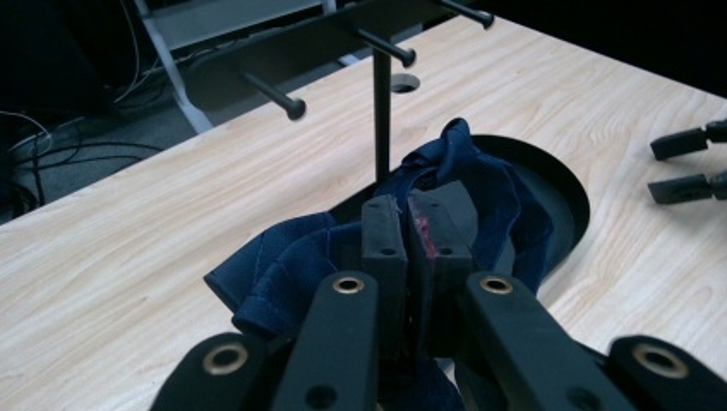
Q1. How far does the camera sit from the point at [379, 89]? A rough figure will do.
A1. ~0.24 meters

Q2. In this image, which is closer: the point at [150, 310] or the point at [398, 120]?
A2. the point at [150, 310]

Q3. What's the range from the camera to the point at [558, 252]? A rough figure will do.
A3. ~0.31 meters

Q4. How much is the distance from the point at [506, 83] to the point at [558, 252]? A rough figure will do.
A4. ~0.26 meters

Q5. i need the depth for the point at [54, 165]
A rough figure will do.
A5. ~1.37 meters

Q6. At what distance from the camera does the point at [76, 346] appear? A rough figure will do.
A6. ~0.28 meters

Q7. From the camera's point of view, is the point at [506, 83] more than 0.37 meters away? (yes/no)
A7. yes

